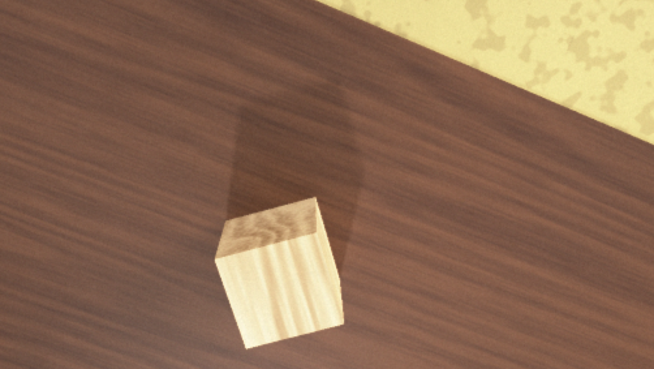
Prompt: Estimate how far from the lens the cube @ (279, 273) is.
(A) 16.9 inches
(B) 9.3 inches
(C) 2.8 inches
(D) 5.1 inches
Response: (B)

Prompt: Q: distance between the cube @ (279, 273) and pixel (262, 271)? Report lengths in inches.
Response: 0.2 inches.

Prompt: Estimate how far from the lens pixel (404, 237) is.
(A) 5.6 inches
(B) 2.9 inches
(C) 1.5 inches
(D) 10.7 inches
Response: (D)

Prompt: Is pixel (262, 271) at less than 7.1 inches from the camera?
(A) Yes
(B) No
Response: (B)

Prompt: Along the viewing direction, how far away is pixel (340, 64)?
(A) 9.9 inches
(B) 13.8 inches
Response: (A)

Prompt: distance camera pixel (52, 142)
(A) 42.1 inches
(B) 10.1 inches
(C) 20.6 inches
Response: (B)

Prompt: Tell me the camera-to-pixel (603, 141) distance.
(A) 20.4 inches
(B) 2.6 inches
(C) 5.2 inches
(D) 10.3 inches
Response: (D)

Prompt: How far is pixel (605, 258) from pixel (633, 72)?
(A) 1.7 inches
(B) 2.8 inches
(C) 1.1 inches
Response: (B)

